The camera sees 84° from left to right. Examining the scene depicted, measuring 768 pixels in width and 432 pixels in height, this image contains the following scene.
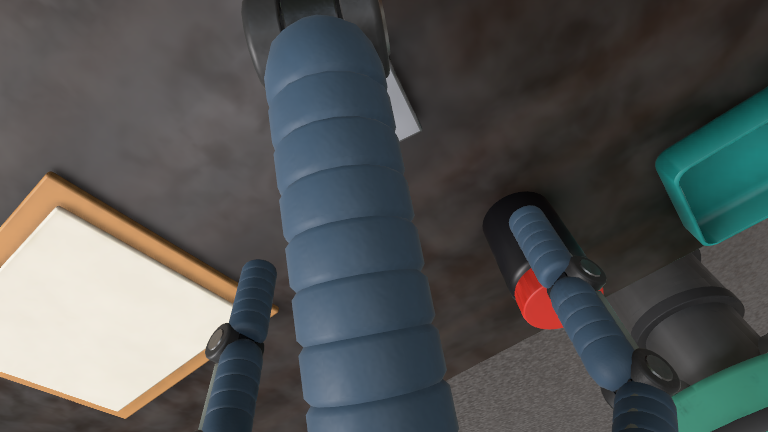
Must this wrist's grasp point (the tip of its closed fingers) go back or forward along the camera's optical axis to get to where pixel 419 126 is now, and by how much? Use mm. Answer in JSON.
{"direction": "forward", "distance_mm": 71}

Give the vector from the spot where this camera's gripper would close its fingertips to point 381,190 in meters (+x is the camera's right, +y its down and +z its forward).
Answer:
(0.003, 0.012, -0.129)

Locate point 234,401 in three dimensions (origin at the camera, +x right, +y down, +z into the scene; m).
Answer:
(-0.050, 0.062, 0.142)

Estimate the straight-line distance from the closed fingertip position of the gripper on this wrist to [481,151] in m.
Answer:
0.126

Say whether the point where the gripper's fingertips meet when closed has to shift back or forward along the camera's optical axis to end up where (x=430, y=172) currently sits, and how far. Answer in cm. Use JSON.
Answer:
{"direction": "forward", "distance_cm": 10.9}

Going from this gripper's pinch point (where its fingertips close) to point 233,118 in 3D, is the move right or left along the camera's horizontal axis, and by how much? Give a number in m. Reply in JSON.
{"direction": "left", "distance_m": 0.084}

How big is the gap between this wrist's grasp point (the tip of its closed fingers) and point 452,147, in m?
0.114

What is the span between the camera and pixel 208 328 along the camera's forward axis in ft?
1.125

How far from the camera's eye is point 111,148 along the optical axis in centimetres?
25.2

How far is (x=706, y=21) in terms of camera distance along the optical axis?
0.241 meters

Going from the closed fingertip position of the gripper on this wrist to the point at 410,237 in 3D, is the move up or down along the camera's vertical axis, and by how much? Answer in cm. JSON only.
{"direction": "down", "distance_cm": 1.7}

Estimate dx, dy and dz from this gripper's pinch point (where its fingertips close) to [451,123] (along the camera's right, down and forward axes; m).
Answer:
(0.045, -0.042, 0.089)

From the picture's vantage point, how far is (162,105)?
0.787 ft

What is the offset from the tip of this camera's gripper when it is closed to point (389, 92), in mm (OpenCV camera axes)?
(6, -52, 57)

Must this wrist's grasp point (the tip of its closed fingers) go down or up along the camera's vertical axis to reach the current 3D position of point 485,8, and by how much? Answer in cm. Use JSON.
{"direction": "up", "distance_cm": 9.4}

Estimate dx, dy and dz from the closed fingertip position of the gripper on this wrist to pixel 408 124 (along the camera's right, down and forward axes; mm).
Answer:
(17, -38, 70)

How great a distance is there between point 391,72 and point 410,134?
3.8cm

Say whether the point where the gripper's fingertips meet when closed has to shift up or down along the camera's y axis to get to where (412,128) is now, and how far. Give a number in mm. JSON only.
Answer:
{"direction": "up", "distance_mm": 36}
